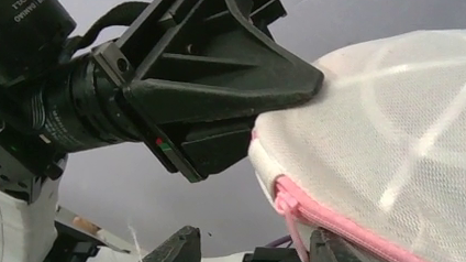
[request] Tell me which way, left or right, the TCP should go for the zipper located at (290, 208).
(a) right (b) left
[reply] a
